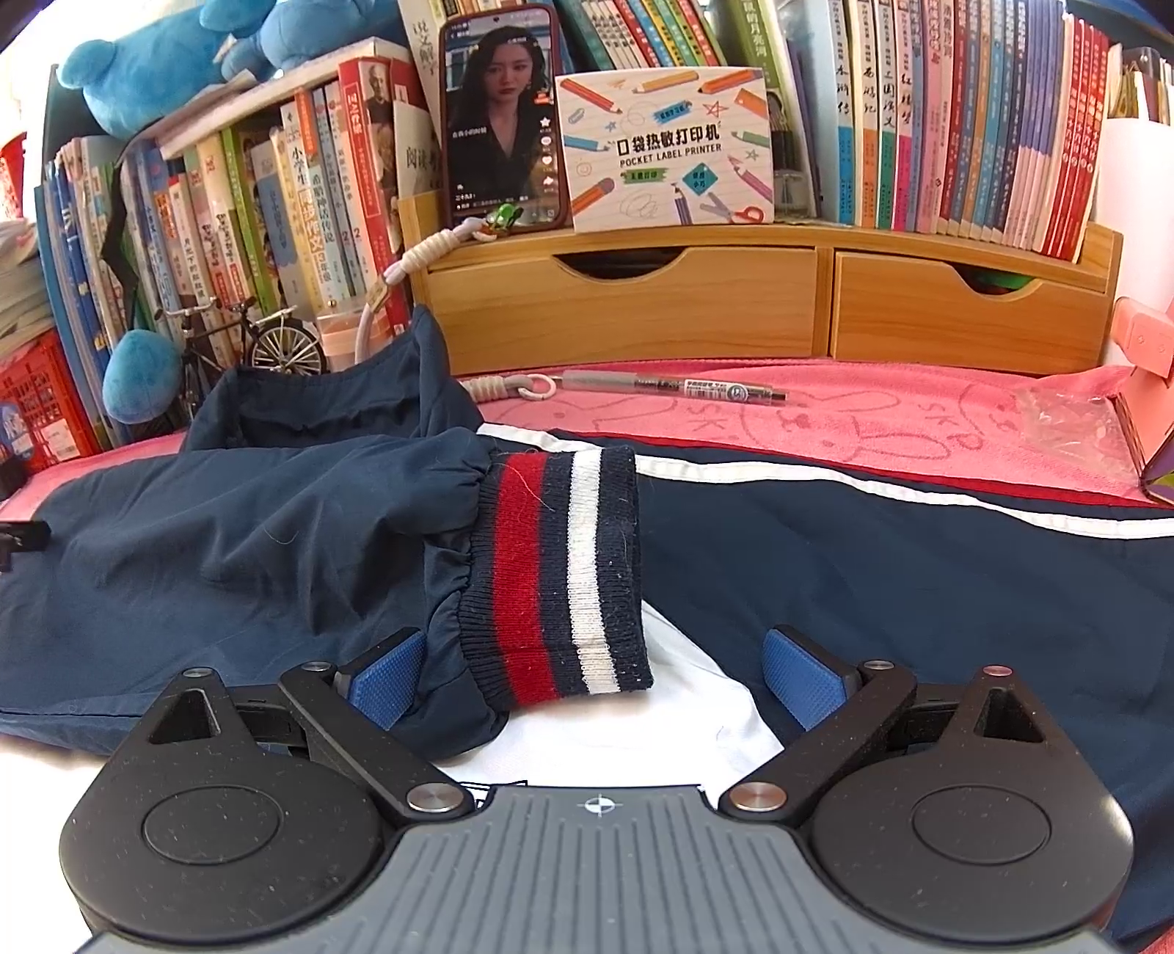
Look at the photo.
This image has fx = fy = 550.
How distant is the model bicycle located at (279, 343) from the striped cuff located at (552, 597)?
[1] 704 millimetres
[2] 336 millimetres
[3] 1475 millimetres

[2]

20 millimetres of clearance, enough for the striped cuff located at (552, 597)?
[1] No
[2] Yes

[1]

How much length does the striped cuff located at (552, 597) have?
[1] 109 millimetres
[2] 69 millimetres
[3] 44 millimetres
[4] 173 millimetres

[2]

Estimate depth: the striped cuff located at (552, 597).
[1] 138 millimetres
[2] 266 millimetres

[1]

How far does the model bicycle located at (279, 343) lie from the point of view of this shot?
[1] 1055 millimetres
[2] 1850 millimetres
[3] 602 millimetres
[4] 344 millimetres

[4]

